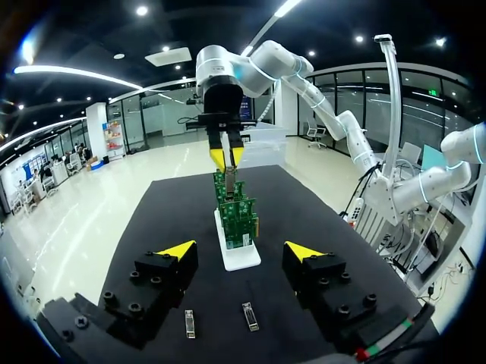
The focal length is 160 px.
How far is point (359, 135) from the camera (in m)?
0.63
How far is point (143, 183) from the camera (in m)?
2.64
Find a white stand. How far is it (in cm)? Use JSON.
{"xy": [245, 257], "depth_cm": 33.0}
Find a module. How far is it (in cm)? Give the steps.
Location: (238, 218)
Edge pixels: (218, 210), (253, 204)
Span in pixels = sqrt((253 - 218)^2 + (210 - 204)^2) = 36 px
True span ≈ 6.4 cm
Depth = focal length * true span / span in pixels = 160 * 6.4 / 36 = 28.4 cm
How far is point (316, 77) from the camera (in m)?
4.08
